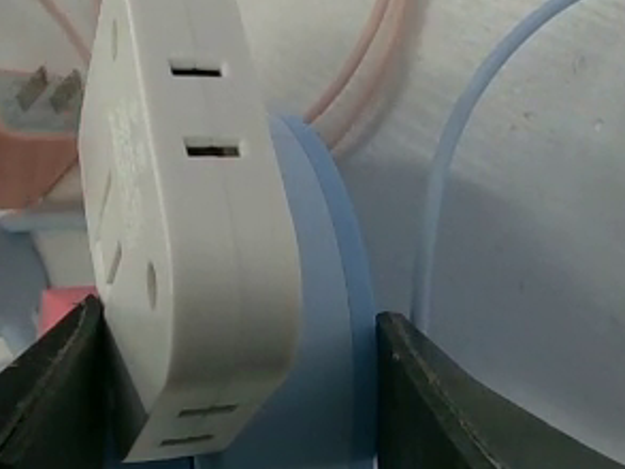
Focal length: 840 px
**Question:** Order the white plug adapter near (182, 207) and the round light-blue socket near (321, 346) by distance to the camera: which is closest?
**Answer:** the white plug adapter

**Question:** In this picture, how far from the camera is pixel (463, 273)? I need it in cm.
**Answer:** 20.1 cm

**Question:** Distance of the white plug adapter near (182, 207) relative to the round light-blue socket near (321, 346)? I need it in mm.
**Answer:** 47 mm

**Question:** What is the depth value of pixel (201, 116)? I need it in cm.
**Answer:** 10.6 cm

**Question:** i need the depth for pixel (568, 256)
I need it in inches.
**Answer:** 7.3 in

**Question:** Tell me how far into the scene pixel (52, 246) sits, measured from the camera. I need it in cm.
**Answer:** 29.4 cm

